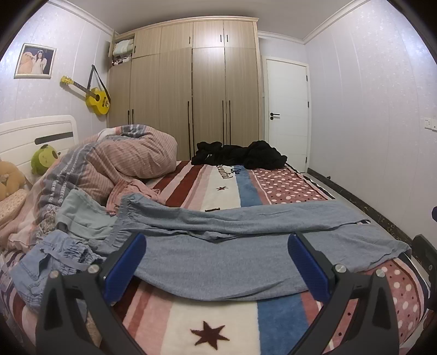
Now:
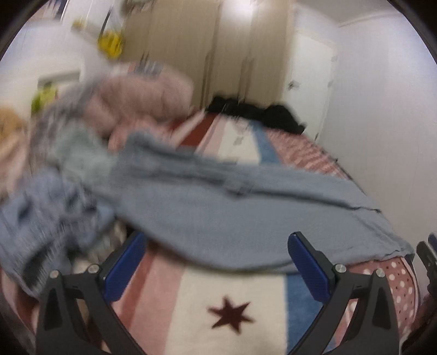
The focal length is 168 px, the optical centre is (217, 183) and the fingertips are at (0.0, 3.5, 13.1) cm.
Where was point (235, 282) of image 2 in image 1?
[214, 310]
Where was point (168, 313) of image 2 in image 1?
[160, 335]
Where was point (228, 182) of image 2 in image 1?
[211, 228]
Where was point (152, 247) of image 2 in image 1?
[148, 289]
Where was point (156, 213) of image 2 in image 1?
[149, 264]
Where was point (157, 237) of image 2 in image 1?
[150, 282]
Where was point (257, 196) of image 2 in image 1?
[237, 236]
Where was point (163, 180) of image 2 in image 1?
[154, 233]
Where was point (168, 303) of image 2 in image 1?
[161, 327]
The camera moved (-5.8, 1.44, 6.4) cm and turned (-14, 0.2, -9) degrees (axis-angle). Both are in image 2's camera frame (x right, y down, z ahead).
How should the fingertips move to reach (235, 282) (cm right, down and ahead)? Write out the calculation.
In image 1: (214, 310)
Lens distortion: too large to triangulate
Depth ≈ 19.1 cm
Right of the camera ≈ 2.4 cm
Down from the camera ≈ 13.0 cm
Offset = (right, down, depth) − fingertips = (2.4, 13.0, 19.1) − (0.0, 3.5, 13.1) = (2.4, 9.5, 6.0) cm
Between the fingers? no
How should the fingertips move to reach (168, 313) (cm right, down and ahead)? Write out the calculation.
In image 1: (160, 335)
Lens distortion: too large to triangulate
Depth ≈ 14.3 cm
Right of the camera ≈ -5.7 cm
Down from the camera ≈ 15.0 cm
Offset = (right, down, depth) − fingertips = (-5.7, 15.0, 14.3) − (0.0, 3.5, 13.1) = (-5.7, 11.5, 1.2) cm
Between the fingers? no
